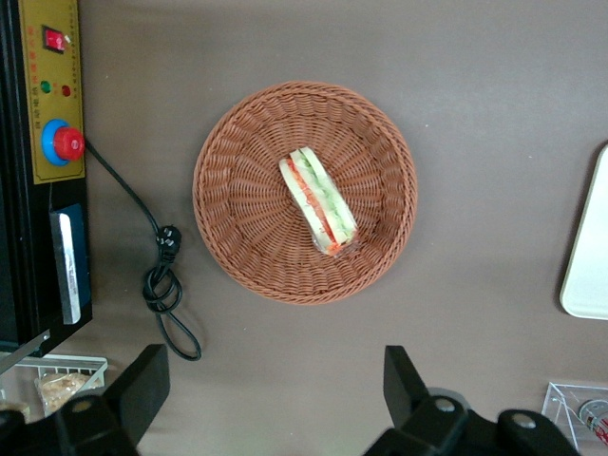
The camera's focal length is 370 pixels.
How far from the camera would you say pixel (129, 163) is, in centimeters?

Approximately 53.3 cm

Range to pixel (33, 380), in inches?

Approximately 24.8 in

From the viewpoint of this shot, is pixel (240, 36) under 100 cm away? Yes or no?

Yes

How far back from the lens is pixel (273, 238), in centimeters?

Approximately 54.0 cm

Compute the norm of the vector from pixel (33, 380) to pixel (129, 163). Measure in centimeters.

Approximately 42.3 cm

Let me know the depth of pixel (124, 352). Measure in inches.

Approximately 24.0 in

